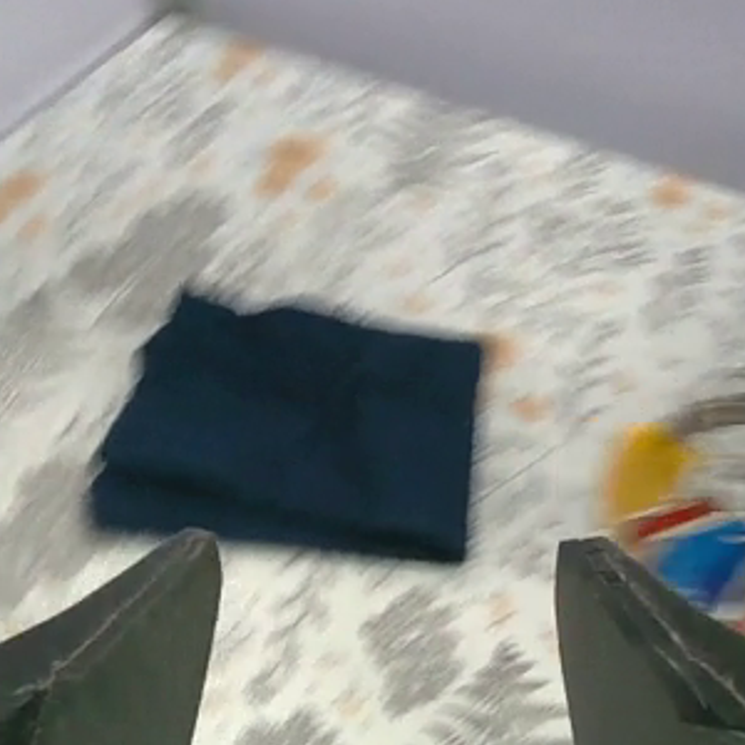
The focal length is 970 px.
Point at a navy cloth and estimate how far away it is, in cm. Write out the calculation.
Pixel: (286, 423)
Endpoints: (125, 409), (471, 442)
Apparent size = √((471 - 125)² + (442 - 409)²) = 348 px
Actual size ≈ 20.8 cm
Depth = focal length · actual size / apparent size = 970 · 20.8 / 348 = 58.0 cm
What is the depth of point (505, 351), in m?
0.652
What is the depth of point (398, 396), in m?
0.578
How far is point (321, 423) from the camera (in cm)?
57.6
